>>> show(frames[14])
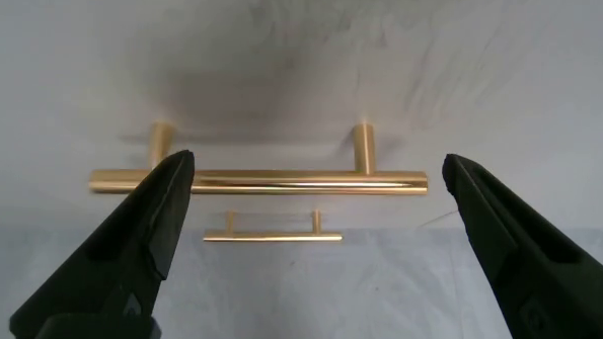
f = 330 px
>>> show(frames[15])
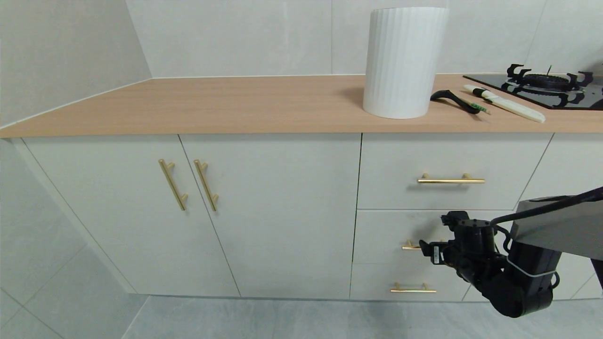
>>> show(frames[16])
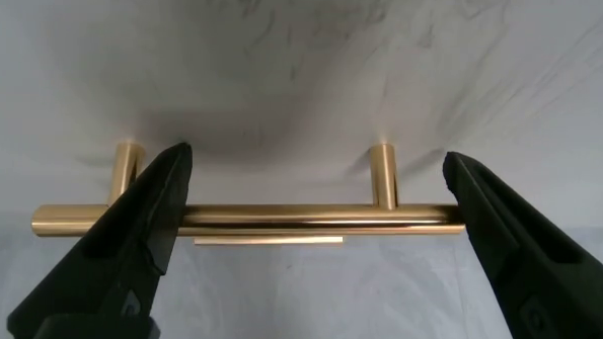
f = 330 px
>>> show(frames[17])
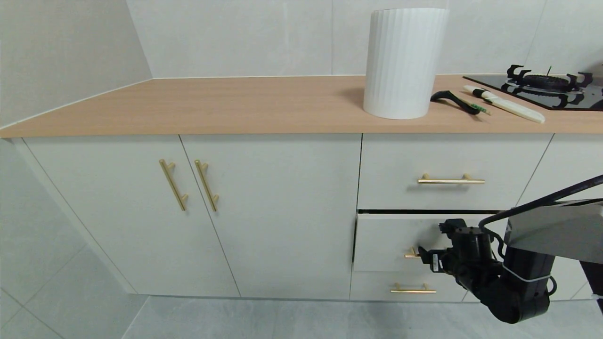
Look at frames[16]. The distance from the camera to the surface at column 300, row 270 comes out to 44.8 cm.
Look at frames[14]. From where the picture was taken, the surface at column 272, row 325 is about 45.3 cm away.
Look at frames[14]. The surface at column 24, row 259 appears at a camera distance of 45.8 cm.
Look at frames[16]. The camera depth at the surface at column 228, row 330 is 42.5 cm.
